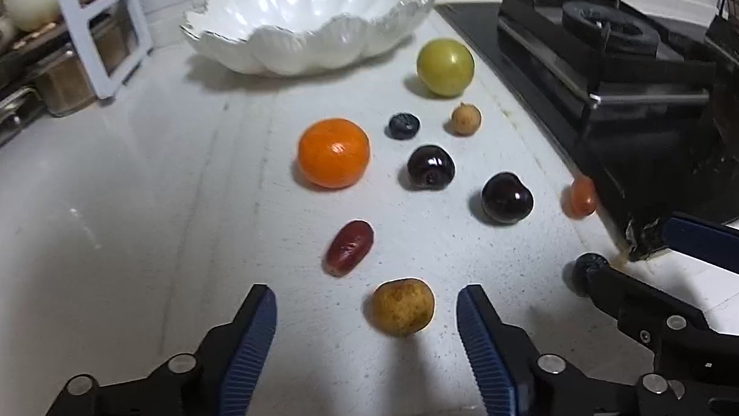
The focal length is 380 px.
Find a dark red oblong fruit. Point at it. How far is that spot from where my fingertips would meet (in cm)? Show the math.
Where the fingertips would meet: pixel (364, 291), depth ~ 13.1 cm
Dark red oblong fruit: pixel (351, 244), depth ~ 18.5 cm
Forward = object depth - fingertip depth = 18.5 - 13.1 = 5.4 cm
Right of the fingertips ~ -0.7 cm
Down from the fingertips ~ -1.0 cm
Straight-line distance = sqrt(forward**2 + right**2 + down**2) = sqrt(5.4**2 + (-0.7)**2 + (-1.0)**2) = 5.5 cm
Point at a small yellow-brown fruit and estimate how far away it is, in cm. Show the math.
Location: (402, 310)
Edges: (372, 307), (434, 307)
Size in pixels = 434 - 372 = 62 px
Physical size ~ 2.7 cm
Distance = focal length * physical size / size in pixels = 380 * 2.7 / 62 = 16.5 cm
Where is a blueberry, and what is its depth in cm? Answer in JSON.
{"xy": [402, 126], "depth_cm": 25.8}
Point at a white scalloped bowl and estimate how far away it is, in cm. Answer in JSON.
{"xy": [331, 30], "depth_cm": 27.6}
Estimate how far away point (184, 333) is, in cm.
16.8
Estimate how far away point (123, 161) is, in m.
0.29
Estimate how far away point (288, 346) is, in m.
0.16
